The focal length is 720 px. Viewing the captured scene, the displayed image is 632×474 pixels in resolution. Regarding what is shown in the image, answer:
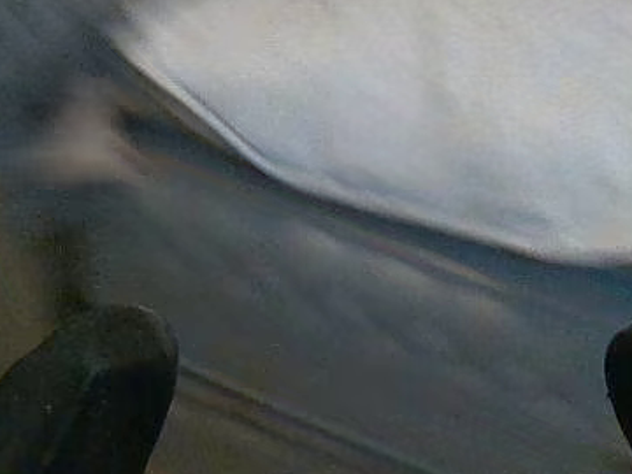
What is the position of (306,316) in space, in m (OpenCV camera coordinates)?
(-0.007, 0.063, 0.567)

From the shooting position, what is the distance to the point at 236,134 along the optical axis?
1.716ft

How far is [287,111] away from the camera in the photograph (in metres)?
0.526

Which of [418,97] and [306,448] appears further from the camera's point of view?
[306,448]

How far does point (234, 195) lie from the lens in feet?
1.768

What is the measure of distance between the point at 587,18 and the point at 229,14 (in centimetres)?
31.0

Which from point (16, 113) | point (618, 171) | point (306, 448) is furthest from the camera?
point (306, 448)

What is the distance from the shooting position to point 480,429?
55.1cm

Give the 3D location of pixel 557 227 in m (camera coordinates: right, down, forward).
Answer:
(0.153, -0.006, 0.453)

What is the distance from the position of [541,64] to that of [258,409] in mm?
386

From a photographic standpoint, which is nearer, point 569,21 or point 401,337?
point 401,337

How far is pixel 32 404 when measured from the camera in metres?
0.072

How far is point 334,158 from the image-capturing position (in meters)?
0.509

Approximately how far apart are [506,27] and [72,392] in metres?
0.599

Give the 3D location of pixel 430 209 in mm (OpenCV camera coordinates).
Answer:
(77, -17, 482)

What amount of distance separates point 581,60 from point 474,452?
320 millimetres

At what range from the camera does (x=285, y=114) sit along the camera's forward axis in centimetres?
52.6

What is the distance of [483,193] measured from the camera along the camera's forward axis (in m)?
0.475

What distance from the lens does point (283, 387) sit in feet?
2.062

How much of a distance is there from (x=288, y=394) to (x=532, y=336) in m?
0.234

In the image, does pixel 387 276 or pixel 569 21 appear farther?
pixel 569 21

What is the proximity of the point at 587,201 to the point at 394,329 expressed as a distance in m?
0.166

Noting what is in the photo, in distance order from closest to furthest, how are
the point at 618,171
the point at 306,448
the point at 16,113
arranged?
the point at 618,171
the point at 16,113
the point at 306,448
